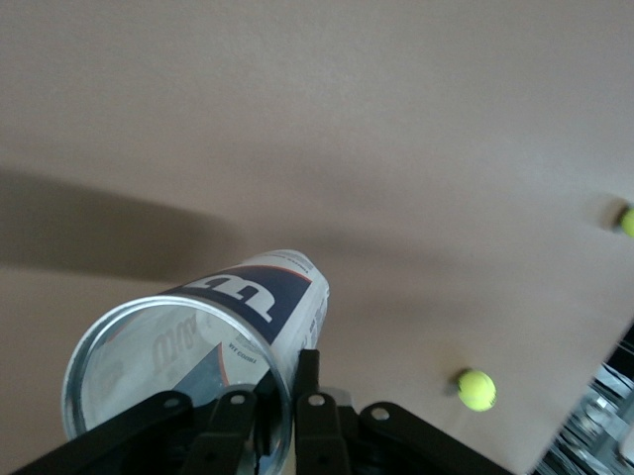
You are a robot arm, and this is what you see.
Q1. Find a can and give the pixel.
A1. (213, 328)

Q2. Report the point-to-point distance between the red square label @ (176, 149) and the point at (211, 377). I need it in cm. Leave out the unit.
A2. no red square label in view

Q3. So how far away from us is the point at (20, 269) in this picture? I need it in cm. Leave out the unit.
A3. 31.8

